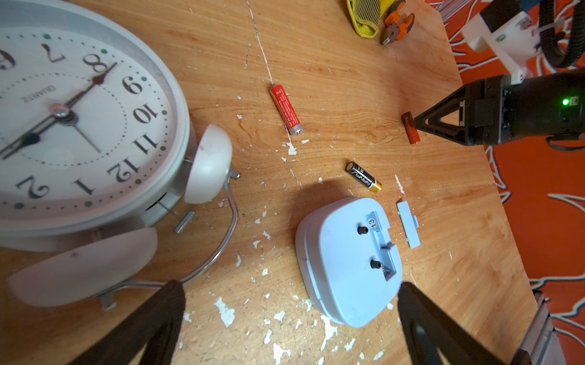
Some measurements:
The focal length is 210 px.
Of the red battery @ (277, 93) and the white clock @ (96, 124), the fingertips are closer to the white clock.
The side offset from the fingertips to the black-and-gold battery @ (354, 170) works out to 2.6 inches to the right.
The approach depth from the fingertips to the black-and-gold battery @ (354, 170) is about 5.8 inches.
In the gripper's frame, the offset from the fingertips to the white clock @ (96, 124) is 3.8 inches to the left, 2.5 inches up and 1.5 inches forward.
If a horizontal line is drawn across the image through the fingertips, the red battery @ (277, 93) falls above it.
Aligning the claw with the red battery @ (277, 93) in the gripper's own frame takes 0.7 inches to the left and 2.6 inches up.
